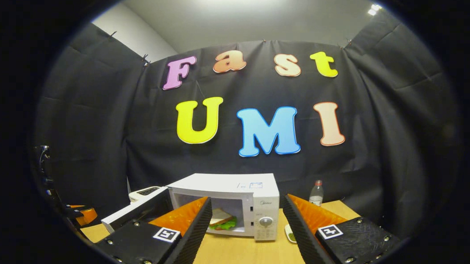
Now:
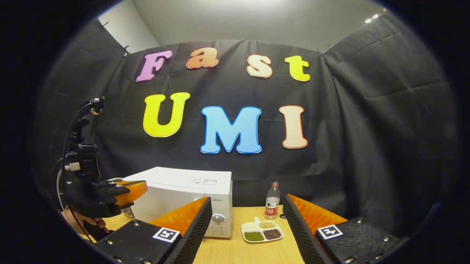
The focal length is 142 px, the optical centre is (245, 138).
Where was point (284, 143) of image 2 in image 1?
[322, 141]
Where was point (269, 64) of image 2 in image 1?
[296, 62]
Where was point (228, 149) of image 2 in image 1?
[267, 151]
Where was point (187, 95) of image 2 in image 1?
[220, 99]
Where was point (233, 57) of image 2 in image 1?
[258, 58]
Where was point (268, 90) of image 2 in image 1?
[299, 89]
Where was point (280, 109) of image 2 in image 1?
[315, 106]
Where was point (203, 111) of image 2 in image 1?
[238, 114]
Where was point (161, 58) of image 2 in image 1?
[186, 65]
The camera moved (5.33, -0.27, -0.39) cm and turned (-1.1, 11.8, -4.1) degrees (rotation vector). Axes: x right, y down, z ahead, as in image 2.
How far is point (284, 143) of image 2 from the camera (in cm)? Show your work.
Same point in image 1: (322, 141)
Lens distortion: too large to triangulate
Depth ~ 78.8 cm
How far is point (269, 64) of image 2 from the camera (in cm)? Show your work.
Same point in image 1: (296, 62)
Lens distortion: too large to triangulate
Depth ~ 86.5 cm
